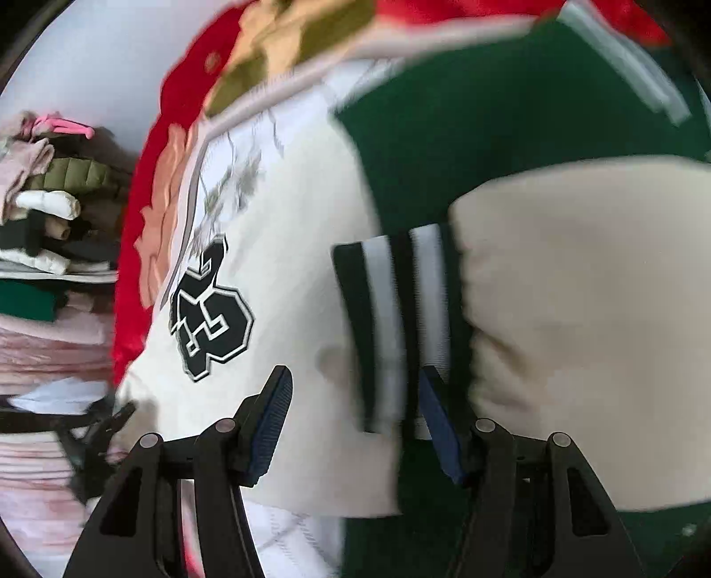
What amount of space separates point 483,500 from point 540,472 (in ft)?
0.09

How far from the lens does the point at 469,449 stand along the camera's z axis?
69 millimetres

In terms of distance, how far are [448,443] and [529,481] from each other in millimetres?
32

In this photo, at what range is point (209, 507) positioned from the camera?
4.4 cm

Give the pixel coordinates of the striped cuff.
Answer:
(396, 329)

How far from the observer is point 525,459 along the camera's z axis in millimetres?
60

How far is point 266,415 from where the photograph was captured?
87 millimetres

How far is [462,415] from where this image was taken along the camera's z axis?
0.268 ft

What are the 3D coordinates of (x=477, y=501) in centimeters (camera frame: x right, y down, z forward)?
(3.0, 4.8, 4.7)

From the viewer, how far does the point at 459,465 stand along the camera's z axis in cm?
6.4

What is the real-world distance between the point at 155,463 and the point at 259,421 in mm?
39

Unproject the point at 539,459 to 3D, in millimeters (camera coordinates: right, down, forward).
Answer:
(57, 49, 58)

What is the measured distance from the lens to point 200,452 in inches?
2.45

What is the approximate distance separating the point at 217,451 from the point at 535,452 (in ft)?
0.32

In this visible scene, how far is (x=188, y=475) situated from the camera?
6.1cm
